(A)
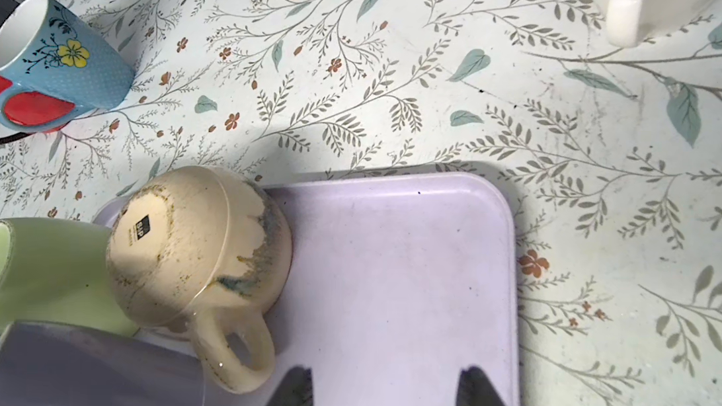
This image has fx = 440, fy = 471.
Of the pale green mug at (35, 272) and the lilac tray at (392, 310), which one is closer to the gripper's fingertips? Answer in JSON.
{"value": "lilac tray"}
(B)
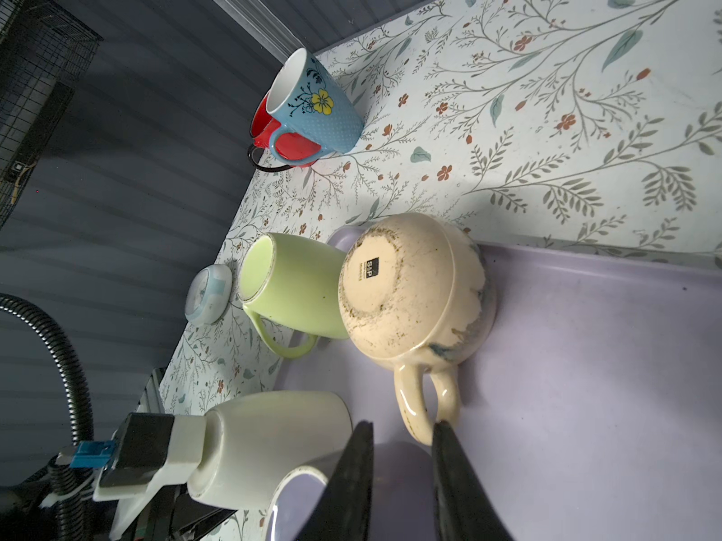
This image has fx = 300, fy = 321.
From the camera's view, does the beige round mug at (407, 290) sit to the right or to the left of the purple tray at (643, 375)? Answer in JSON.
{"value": "left"}
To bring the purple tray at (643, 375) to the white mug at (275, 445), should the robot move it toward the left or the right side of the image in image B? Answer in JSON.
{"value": "left"}
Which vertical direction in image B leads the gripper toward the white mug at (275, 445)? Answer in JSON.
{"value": "down"}
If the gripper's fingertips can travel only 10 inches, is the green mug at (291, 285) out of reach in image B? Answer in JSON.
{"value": false}
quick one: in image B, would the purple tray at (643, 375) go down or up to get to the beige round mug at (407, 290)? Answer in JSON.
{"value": "up"}
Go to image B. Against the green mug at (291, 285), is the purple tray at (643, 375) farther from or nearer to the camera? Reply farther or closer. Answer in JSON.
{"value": "closer"}
